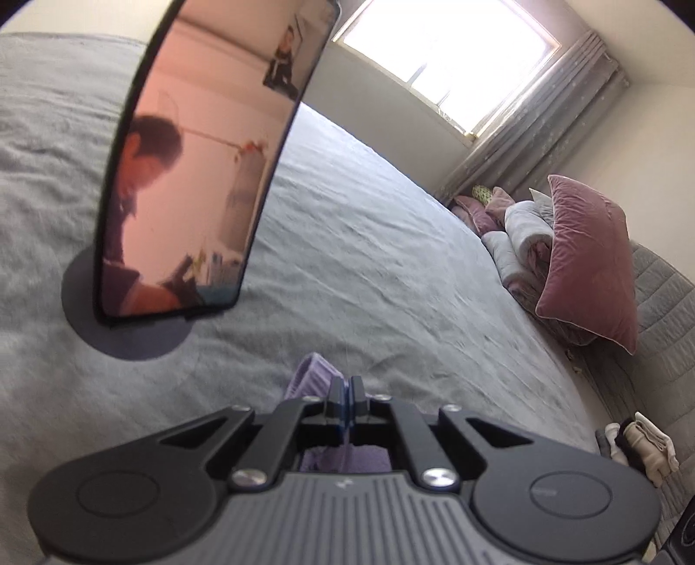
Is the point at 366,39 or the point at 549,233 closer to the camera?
the point at 549,233

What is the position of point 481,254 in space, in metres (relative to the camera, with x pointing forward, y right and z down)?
(1.172, 0.530, -0.197)

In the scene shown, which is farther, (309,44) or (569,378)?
(569,378)

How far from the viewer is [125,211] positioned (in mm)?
89

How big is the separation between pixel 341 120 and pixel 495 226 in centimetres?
141.1

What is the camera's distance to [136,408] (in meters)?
0.119

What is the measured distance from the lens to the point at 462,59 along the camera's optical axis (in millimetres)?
1914

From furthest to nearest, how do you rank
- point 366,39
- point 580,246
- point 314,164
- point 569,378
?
point 366,39 > point 580,246 > point 569,378 > point 314,164

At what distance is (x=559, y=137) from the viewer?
193.5 cm

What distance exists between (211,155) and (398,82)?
2.547 m

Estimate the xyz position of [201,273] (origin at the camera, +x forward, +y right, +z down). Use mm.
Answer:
(131, -62, -14)

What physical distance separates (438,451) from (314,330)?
0.173m

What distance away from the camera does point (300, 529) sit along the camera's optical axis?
0.046 m

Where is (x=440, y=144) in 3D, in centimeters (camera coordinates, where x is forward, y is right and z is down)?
(222.6, 73.8, -125.3)

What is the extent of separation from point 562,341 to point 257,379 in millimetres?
1216

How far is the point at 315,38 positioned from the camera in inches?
4.32

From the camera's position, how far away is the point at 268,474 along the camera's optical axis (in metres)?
0.061

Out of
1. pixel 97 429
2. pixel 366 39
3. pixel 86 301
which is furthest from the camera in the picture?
pixel 366 39

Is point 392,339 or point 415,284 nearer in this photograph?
point 392,339

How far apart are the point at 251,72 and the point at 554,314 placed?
1.050m

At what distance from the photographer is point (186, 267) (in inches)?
4.83

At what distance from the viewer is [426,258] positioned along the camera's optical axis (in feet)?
1.922

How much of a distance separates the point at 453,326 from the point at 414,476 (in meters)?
0.396
